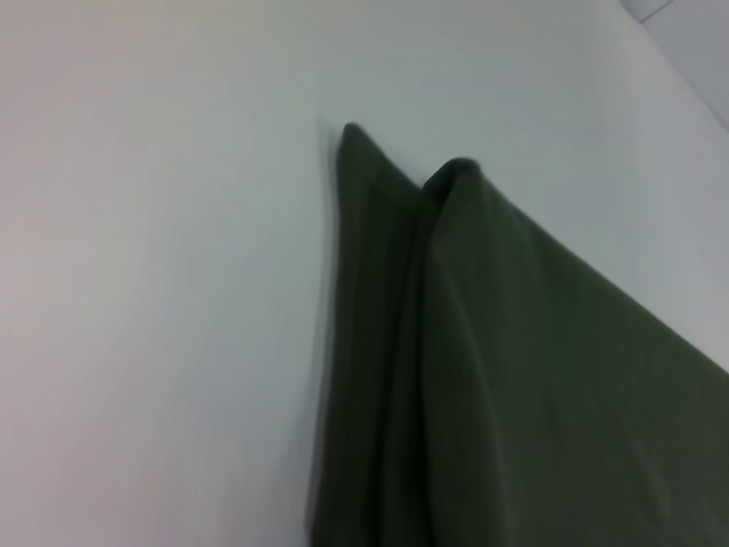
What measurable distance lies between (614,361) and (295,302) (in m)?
0.238

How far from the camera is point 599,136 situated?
58.1cm

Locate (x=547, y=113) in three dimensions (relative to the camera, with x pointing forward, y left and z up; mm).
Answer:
(513, -140, 121)

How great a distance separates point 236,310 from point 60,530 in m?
0.084

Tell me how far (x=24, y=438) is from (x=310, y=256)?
0.122m

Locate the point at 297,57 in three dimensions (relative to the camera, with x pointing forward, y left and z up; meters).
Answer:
(0.310, 0.026, 0.098)

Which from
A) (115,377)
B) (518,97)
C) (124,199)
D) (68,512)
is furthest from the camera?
(518,97)

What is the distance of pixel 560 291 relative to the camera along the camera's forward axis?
39.8 cm

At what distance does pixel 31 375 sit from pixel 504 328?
219 millimetres

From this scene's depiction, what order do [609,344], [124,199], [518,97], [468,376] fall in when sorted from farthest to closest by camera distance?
[518,97]
[609,344]
[468,376]
[124,199]

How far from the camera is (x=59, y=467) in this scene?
0.162 m

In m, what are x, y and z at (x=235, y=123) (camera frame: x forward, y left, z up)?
(0.260, 0.045, 0.058)

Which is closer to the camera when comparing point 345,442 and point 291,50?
point 345,442

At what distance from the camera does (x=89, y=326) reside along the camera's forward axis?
0.182m

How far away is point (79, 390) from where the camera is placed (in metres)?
0.173

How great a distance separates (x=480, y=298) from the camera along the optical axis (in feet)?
1.062

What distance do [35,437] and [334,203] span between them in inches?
6.01

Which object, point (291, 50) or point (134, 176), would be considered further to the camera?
point (291, 50)

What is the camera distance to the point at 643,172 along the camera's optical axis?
62.7 cm

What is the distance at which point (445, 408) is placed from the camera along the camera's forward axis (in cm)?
26.3

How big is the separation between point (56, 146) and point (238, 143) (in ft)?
0.236

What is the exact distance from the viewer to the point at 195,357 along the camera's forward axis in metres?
0.202

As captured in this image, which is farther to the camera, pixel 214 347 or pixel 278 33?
pixel 278 33
